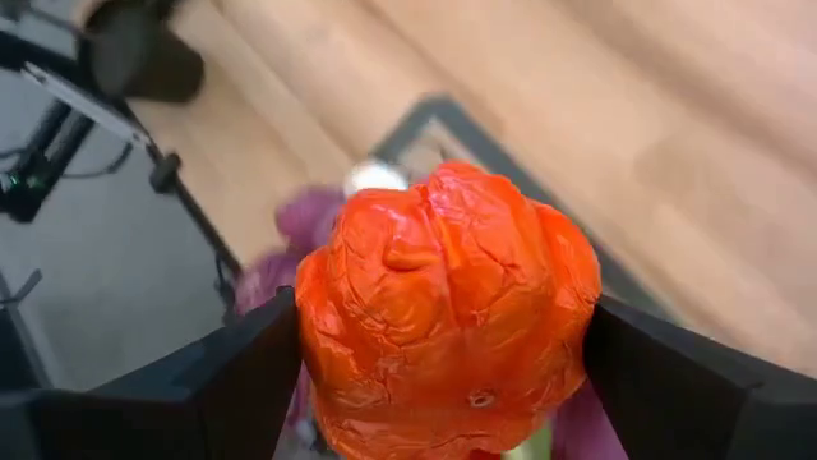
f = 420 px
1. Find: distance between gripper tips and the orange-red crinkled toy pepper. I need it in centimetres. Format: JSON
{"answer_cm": 2.7}
